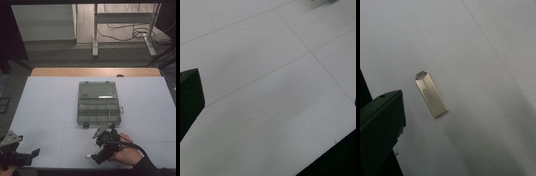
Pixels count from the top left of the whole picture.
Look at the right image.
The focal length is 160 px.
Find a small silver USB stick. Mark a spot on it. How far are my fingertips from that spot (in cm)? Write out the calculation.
Where the fingertips would meet: pixel (480, 97), depth ≈ 11.2 cm
Small silver USB stick: pixel (432, 95), depth ≈ 13.0 cm
Ahead = object depth − fingertip depth = 13.0 − 11.2 = 1.8 cm
Right of the fingertips ≈ -3.8 cm
Down from the fingertips ≈ -0.1 cm
Straight-line distance = √(ahead² + right² + down²) = √(1.8² + (-3.8)² + (-0.1)²) = 4.2 cm
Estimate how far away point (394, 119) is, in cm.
7.9
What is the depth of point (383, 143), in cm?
6.9
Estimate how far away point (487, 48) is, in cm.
13.5
